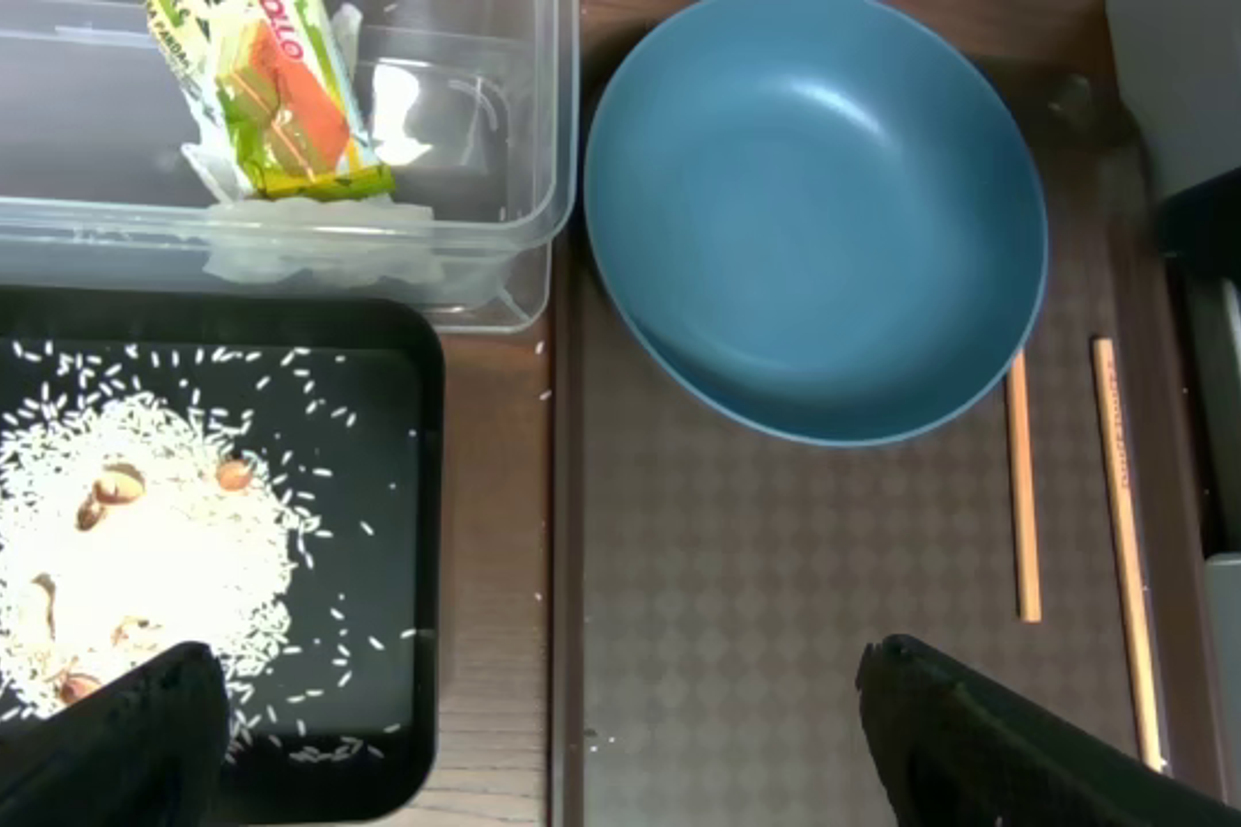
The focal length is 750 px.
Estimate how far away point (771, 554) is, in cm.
32.6
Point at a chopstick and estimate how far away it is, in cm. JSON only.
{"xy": [1108, 391], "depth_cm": 35.6}
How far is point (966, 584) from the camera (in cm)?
33.5
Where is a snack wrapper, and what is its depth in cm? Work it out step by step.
Position in the image: (249, 49)
Edges: (198, 123), (343, 65)
Span in the image = sqrt((343 - 198)^2 + (123 - 65)^2) = 156 px
True span: about 5.6 cm
Distance from the camera = focal length * true span / span in the image = 750 * 5.6 / 156 = 26.9 cm
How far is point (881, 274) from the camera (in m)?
0.35
